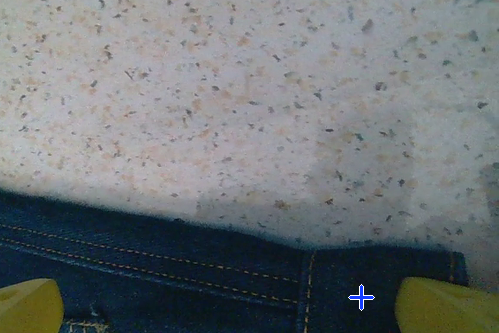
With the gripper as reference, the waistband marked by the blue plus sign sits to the right.
